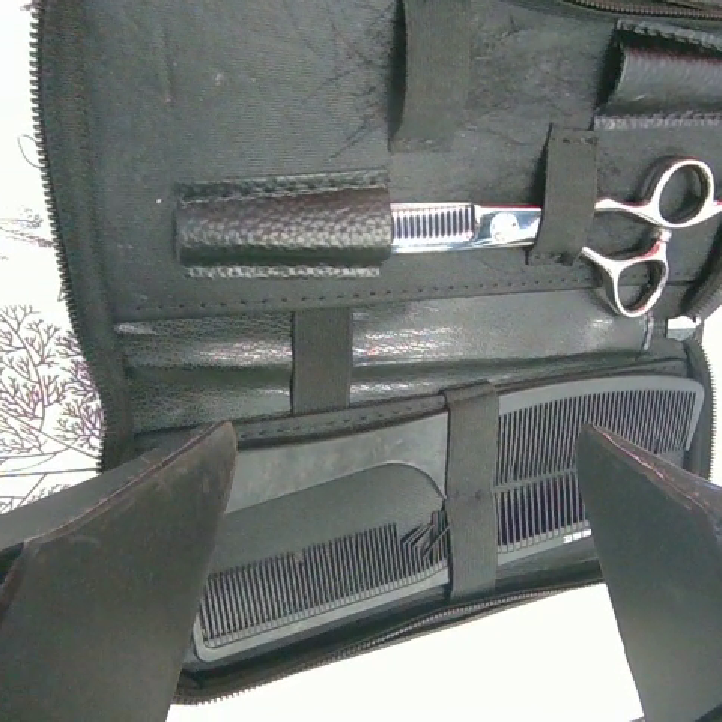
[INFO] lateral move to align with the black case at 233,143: Left: 0.04 metres.
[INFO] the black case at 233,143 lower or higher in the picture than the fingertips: Higher.
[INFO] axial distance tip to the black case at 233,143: 0.05 metres.
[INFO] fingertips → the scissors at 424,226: 0.06 metres.
